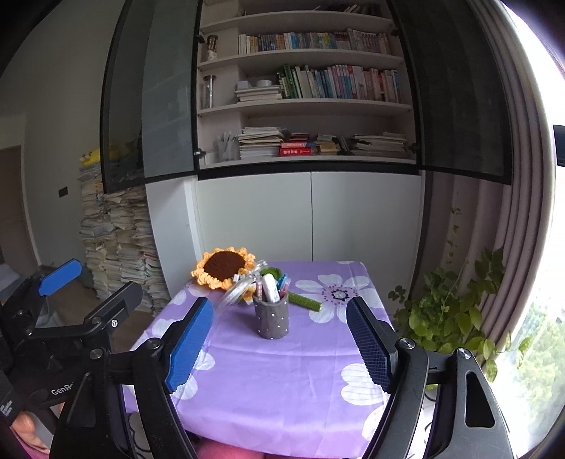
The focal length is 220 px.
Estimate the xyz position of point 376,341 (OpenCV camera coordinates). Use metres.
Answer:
(0.041, 0.043, 0.080)

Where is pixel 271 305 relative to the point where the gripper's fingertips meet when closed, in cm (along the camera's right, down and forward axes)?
(-1.9, 8.3, 26.8)

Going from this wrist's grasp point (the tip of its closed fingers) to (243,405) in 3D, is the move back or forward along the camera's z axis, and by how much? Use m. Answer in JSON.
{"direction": "forward", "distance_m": 0.148}

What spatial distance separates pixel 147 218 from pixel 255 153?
26.51 inches

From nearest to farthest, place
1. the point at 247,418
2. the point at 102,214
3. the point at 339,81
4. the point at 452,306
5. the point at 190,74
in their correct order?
the point at 247,418 < the point at 452,306 < the point at 190,74 < the point at 339,81 < the point at 102,214

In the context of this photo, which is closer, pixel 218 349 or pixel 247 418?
pixel 247 418

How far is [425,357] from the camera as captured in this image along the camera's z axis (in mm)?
63

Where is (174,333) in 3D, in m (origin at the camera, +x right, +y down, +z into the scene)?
(-0.047, 0.041, 0.082)

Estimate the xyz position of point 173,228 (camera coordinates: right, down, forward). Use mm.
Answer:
(-506, -59, 937)

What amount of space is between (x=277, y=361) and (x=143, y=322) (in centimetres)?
120.8

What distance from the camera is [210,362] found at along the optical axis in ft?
1.196

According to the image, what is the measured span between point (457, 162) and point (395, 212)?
383 mm

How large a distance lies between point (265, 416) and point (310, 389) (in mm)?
92

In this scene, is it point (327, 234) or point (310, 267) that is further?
point (327, 234)

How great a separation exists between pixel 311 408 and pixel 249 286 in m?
0.357

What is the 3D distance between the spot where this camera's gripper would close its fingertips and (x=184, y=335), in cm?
6.4

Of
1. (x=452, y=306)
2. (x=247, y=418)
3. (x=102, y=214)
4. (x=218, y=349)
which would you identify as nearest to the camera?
(x=247, y=418)

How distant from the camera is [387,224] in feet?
2.980

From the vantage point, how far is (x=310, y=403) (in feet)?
0.906

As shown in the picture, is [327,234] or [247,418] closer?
[247,418]

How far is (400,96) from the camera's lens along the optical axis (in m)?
0.802

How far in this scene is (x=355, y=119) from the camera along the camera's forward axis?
3.404 feet

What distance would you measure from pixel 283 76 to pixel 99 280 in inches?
73.50

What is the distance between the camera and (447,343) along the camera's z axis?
0.496 m

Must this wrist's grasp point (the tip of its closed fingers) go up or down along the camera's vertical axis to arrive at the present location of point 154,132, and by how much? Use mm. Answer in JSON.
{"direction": "up", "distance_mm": 423}

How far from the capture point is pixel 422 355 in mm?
65

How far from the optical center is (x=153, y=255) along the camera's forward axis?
1.112m
